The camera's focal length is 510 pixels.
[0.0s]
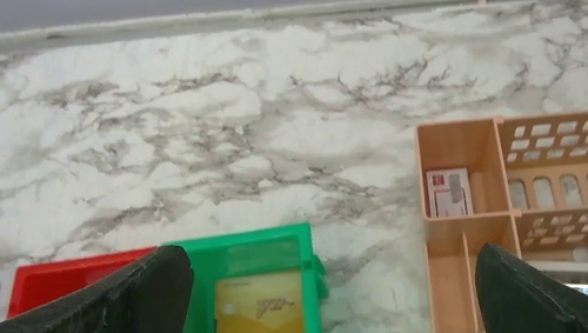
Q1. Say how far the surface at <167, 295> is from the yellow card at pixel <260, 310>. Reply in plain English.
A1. approx 0.311 m

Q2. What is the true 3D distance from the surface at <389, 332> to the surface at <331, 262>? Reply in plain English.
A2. That's roughly 0.080 m.

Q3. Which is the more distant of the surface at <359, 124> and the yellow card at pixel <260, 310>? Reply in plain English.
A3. The surface at <359, 124>.

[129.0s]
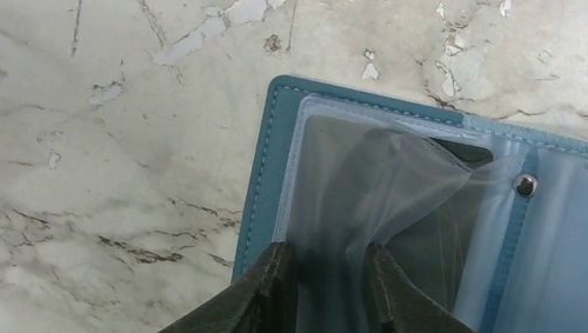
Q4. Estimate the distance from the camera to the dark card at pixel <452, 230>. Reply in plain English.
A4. Looks like 0.145 m.

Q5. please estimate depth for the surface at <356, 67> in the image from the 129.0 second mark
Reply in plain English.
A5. The camera is 0.151 m from the surface at <356, 67> in the image from the 129.0 second mark.

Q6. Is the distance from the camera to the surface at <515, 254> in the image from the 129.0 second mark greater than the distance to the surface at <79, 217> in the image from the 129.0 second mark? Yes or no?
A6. No

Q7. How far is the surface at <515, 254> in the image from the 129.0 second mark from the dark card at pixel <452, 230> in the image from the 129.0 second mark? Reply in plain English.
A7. Best guess: 0.019 m.

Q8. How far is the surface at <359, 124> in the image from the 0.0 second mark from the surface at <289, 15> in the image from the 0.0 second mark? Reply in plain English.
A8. Straight line: 0.180 m.

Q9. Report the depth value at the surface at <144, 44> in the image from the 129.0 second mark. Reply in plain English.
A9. I'd estimate 0.167 m.

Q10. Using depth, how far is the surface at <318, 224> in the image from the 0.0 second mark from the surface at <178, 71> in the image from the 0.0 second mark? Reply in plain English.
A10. Looks like 0.263 m.

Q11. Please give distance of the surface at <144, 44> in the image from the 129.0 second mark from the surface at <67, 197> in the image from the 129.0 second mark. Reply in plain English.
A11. Somewhere around 0.059 m.

